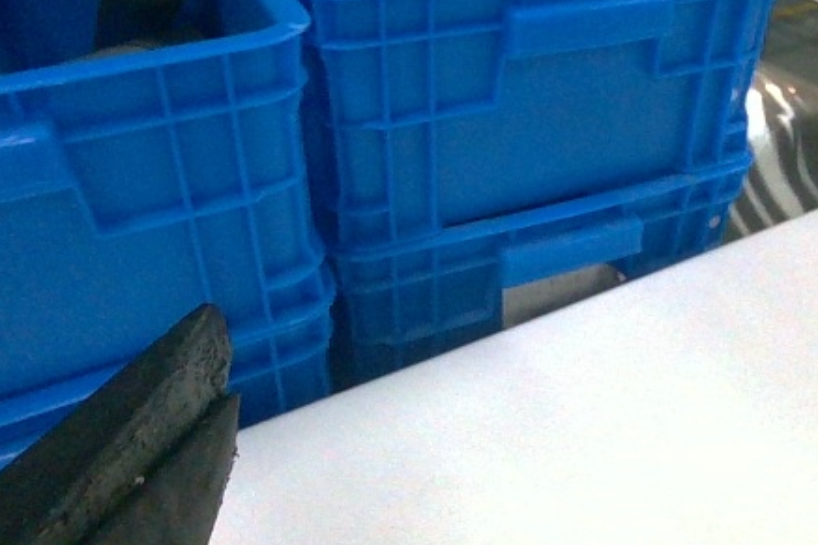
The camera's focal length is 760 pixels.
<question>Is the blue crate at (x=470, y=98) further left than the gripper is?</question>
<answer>Yep</answer>
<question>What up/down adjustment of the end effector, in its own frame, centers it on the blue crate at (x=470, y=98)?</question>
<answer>Down by 0.117 m</answer>
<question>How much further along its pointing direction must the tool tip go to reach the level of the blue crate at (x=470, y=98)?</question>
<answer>Around 0.311 m</answer>
